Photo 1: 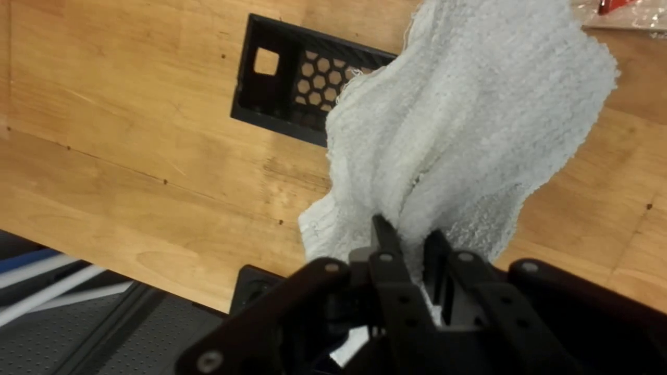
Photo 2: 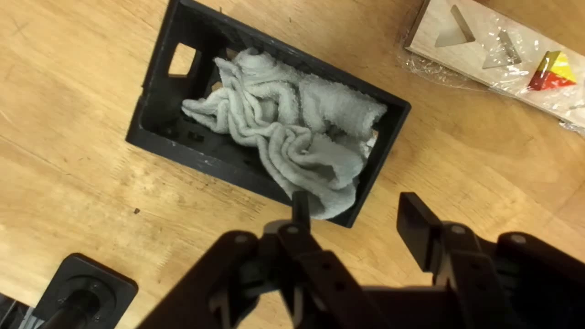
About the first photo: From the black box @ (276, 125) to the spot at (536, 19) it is 198mm.
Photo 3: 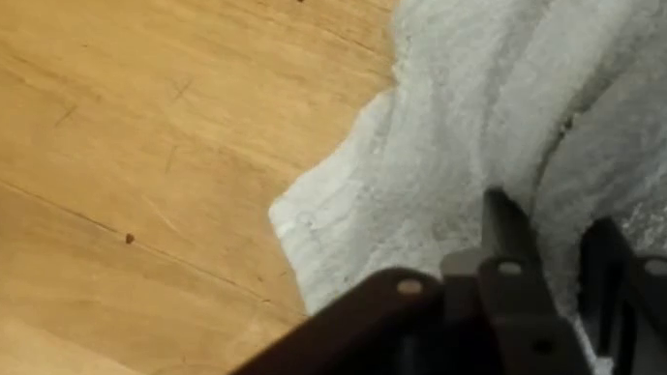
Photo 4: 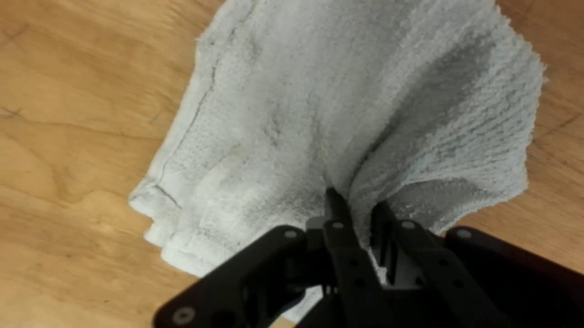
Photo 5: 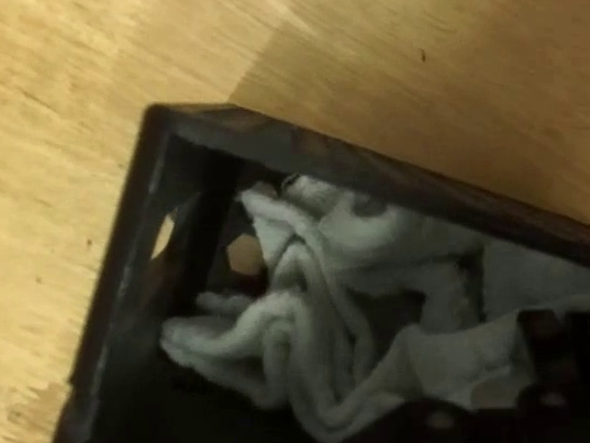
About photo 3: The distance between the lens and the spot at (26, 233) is 433mm.
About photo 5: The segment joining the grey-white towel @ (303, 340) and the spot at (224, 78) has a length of 99mm.
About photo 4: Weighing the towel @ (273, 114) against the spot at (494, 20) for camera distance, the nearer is the spot at (494, 20).
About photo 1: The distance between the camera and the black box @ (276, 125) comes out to 295mm.
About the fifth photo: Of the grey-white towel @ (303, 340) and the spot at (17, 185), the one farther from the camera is the spot at (17, 185).
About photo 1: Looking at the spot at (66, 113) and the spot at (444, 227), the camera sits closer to the spot at (444, 227).
